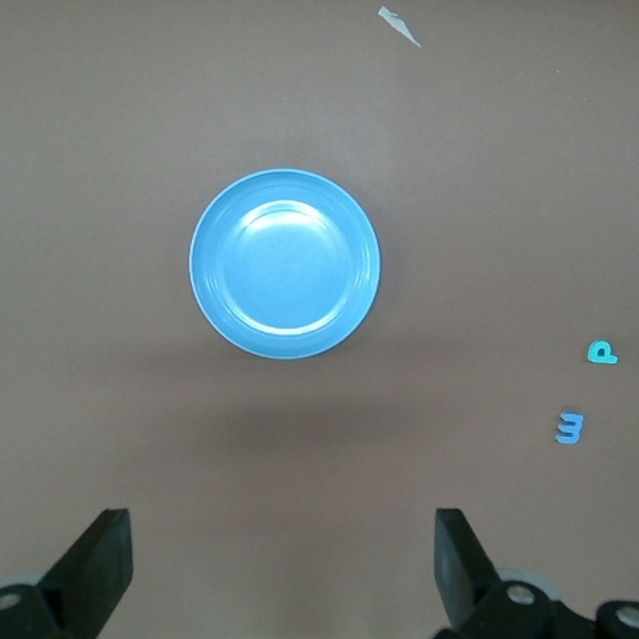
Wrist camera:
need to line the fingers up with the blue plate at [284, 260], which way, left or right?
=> Left
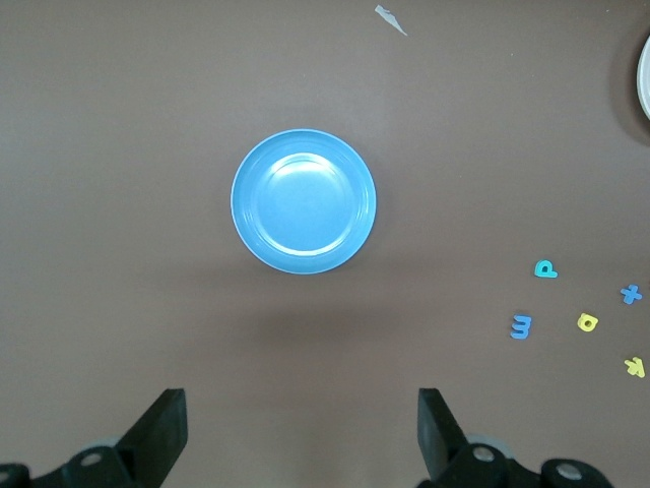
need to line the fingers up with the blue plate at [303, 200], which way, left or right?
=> Left
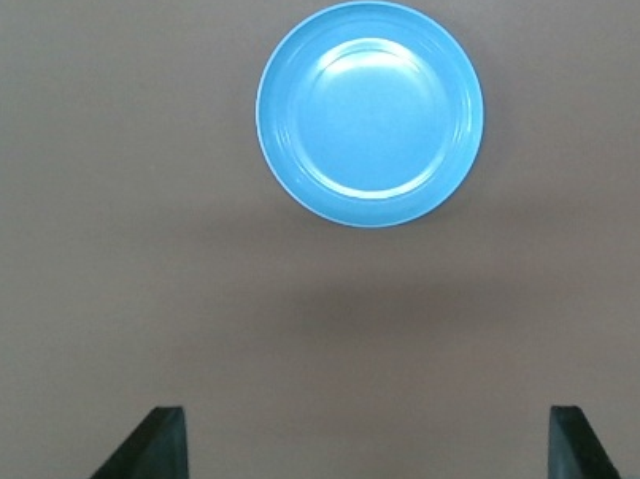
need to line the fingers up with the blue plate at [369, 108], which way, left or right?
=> Left
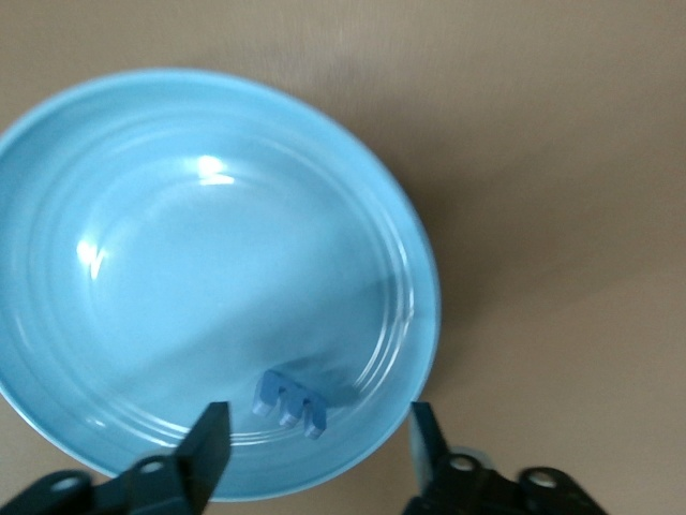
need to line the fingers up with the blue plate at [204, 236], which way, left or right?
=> Left
